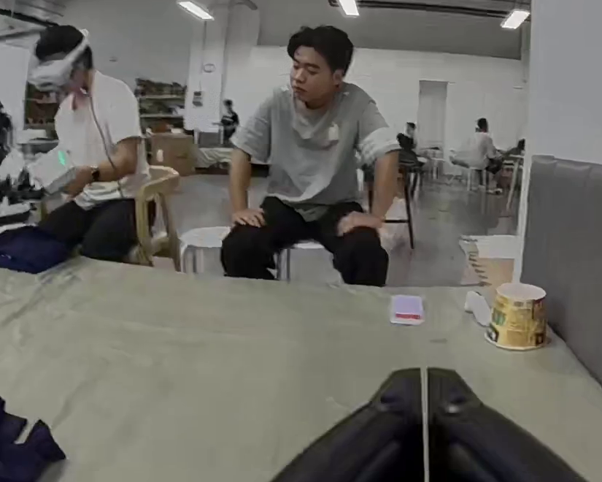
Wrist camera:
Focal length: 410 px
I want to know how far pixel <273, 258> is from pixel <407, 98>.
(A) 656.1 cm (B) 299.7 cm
(A)
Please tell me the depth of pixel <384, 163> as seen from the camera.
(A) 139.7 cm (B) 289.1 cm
(A)
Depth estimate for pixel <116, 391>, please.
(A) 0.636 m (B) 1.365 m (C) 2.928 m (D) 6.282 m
(A)
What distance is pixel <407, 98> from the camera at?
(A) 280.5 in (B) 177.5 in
(A)
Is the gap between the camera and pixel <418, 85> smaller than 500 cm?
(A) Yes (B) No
(B)
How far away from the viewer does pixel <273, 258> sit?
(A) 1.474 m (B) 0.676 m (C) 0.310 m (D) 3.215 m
(A)
